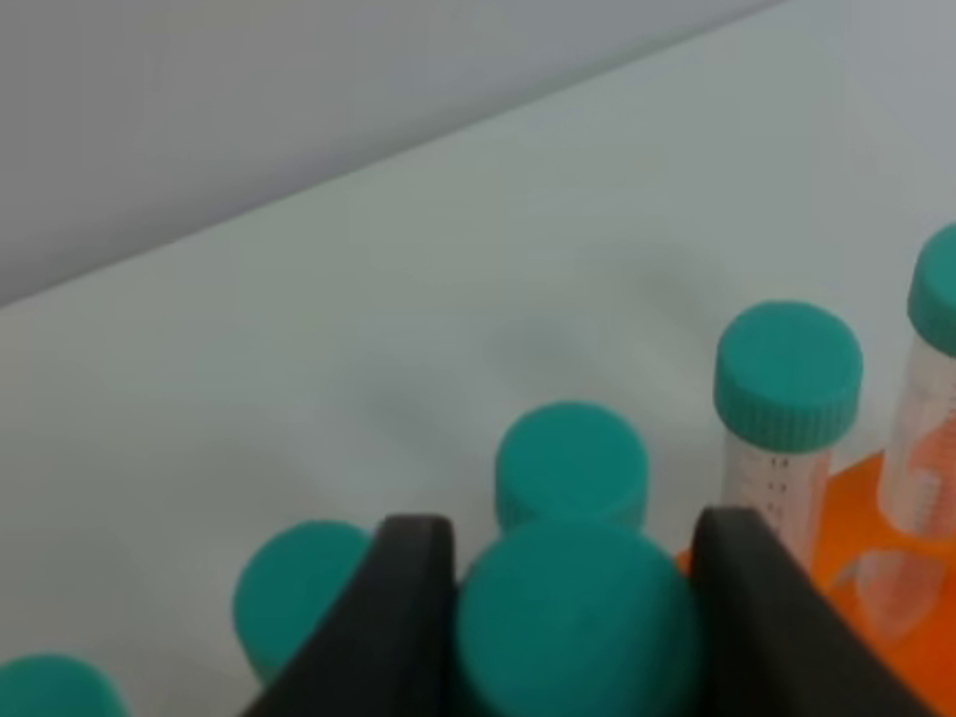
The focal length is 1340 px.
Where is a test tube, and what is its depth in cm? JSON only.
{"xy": [788, 355], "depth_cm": 22.1}
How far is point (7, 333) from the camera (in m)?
0.41
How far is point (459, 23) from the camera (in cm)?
44.0
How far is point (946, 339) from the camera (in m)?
0.23
